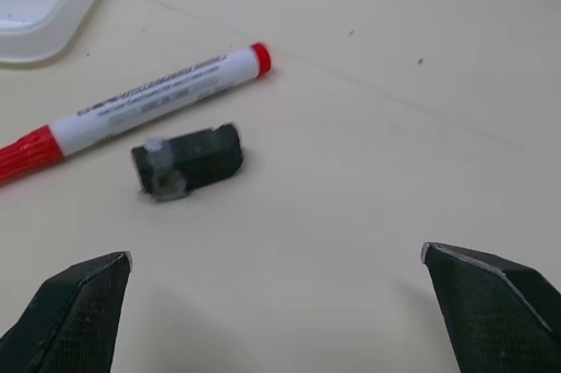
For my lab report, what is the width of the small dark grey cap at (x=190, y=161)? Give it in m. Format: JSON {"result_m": 0.019}
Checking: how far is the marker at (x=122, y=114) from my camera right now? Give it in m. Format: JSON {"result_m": 0.162}
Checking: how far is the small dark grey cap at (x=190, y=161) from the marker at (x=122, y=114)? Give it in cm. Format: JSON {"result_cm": 3.7}
